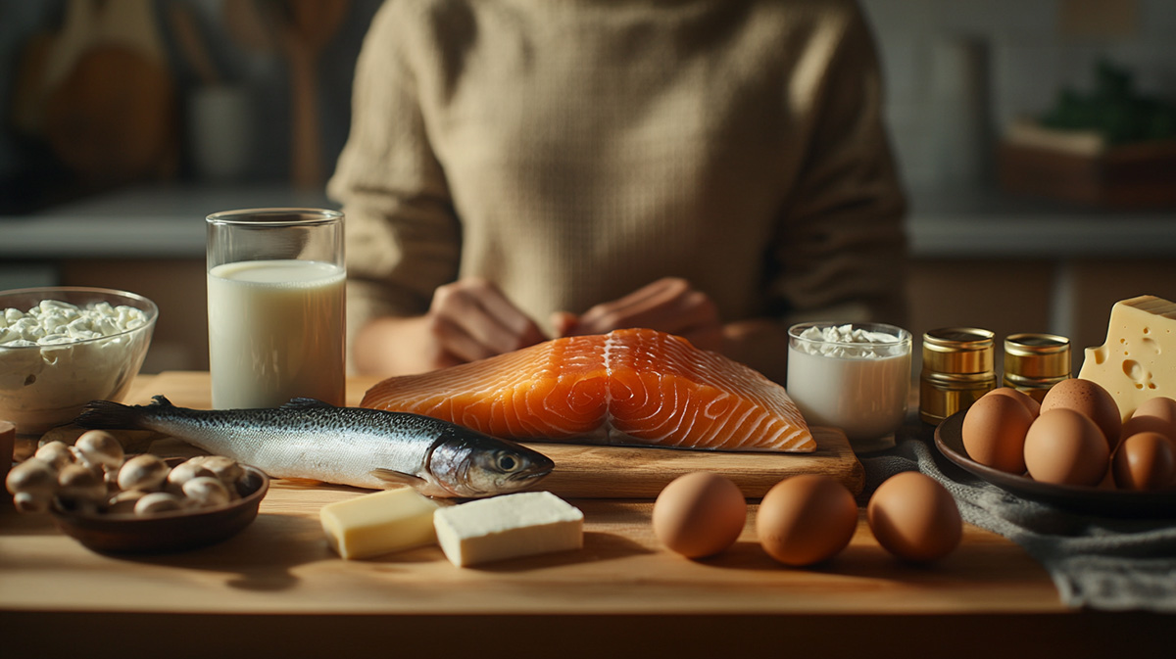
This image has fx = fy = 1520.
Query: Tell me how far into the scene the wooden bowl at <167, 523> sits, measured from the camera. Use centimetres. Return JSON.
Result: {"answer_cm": 80.9}
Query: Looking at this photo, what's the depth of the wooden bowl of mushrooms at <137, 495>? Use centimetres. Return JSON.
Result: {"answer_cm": 83.0}
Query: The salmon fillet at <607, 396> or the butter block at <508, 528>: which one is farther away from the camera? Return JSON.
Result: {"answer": "salmon fillet"}
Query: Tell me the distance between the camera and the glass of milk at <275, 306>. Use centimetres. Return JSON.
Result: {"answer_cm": 99.8}
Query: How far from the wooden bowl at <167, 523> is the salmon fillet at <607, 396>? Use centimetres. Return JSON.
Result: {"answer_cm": 29.3}
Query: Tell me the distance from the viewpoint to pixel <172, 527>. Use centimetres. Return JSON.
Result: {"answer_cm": 81.2}
